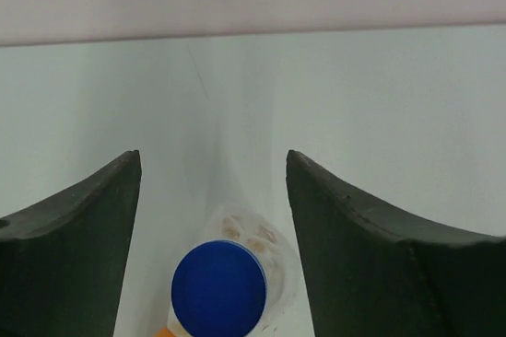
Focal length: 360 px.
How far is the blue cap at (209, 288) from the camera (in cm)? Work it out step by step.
Real size ≈ 2.9 cm
Edge pixels: (171, 288), (265, 288)
Apparent size = 265 - 171 = 94 px
Depth = focal length * real size / apparent size = 360 * 2.9 / 94 = 11.1 cm
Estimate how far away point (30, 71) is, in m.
0.408
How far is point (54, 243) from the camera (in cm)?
7.3
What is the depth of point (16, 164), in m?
0.374
